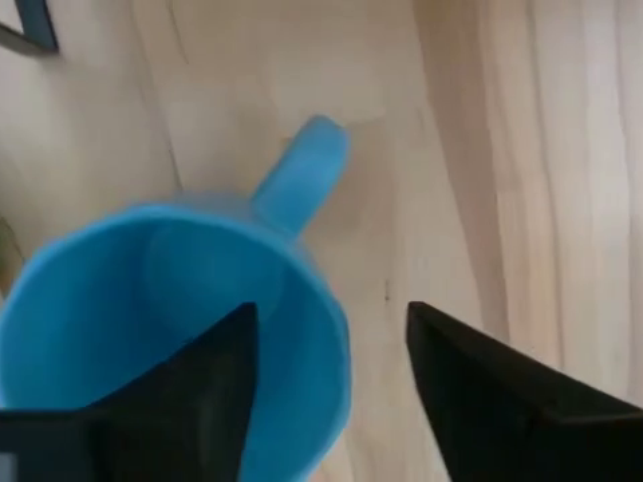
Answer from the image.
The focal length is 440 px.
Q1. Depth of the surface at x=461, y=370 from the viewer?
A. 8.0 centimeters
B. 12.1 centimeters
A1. A.

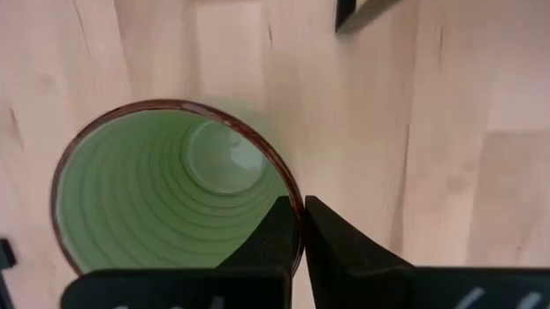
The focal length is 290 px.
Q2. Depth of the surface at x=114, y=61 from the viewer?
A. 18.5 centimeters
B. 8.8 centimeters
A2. A.

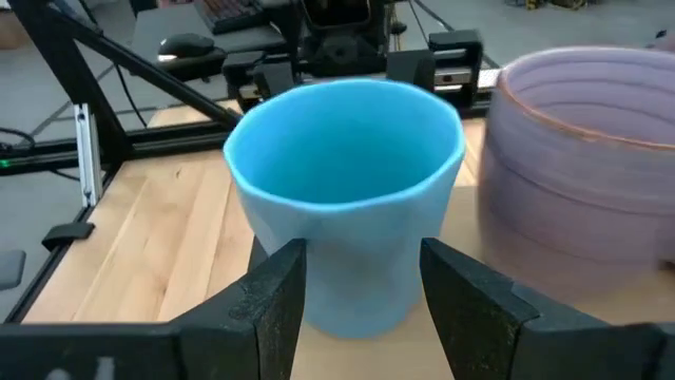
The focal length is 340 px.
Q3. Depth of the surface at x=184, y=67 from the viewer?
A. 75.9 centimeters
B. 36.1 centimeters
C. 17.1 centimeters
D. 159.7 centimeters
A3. A.

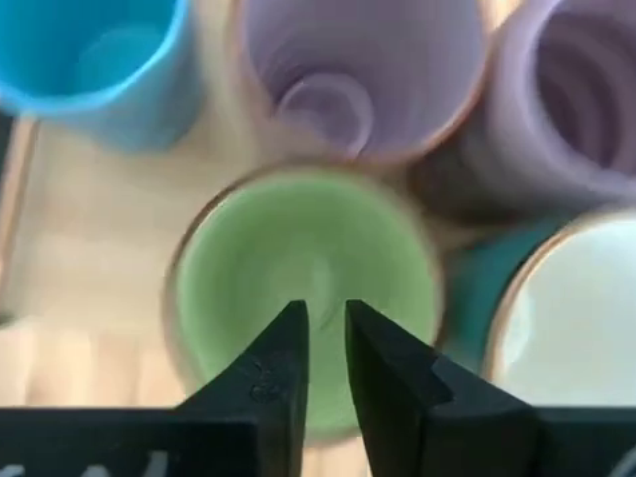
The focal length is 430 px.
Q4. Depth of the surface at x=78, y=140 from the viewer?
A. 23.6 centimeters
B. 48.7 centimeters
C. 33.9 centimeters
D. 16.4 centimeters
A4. A.

